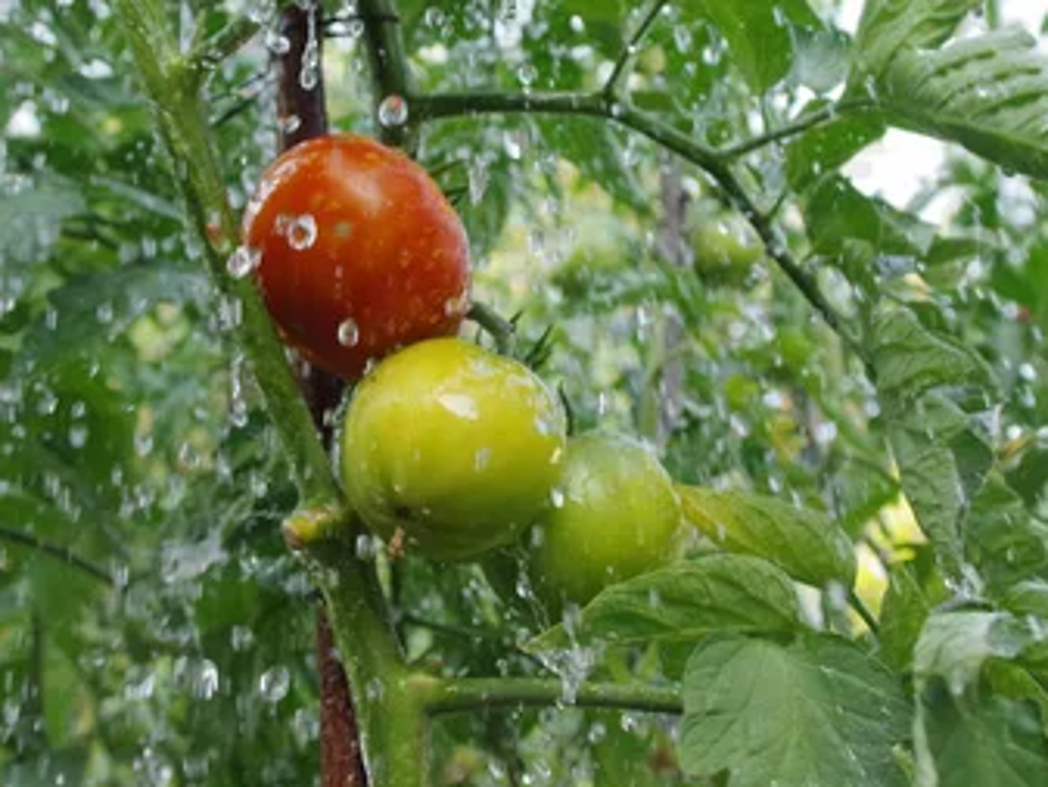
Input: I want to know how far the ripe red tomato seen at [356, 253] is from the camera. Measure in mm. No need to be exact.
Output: Roughly 608 mm
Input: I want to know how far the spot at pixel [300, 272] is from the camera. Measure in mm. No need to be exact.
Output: Roughly 611 mm
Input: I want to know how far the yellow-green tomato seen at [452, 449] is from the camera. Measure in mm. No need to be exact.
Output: Roughly 572 mm
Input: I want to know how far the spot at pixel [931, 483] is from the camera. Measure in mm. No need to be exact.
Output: Roughly 556 mm
